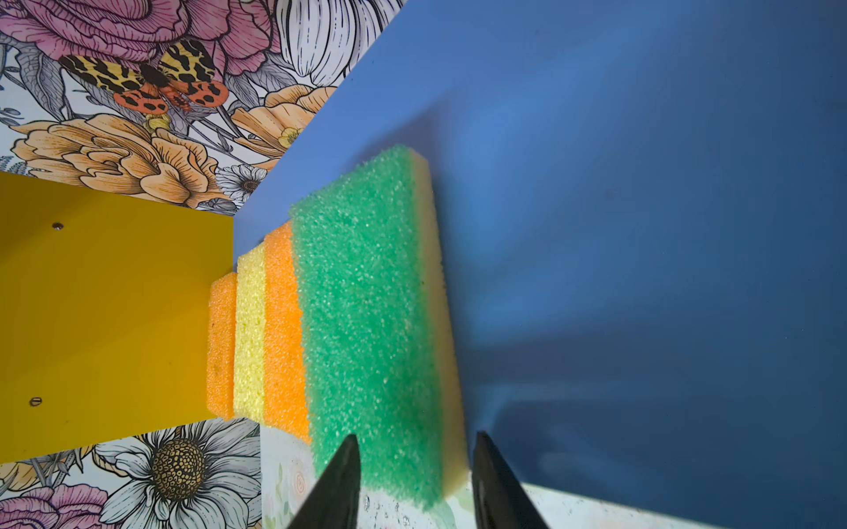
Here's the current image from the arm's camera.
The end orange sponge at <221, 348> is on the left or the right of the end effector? Left
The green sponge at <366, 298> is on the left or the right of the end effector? Left
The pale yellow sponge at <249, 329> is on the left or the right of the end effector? Left
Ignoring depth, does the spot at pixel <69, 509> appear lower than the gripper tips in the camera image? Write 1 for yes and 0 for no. 1
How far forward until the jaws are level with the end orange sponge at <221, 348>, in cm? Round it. 15 cm
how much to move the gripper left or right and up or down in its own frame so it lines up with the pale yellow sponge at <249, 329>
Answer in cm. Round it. 13 cm left / 5 cm down
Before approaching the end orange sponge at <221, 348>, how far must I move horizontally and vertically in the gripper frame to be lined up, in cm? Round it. 17 cm left / 8 cm down
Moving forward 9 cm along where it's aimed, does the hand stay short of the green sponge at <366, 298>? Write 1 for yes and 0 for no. 0
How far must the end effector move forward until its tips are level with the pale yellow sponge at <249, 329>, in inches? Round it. 5 in
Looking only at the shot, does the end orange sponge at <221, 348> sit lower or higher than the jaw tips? Higher
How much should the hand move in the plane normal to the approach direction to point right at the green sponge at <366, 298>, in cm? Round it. 2 cm left / 3 cm up
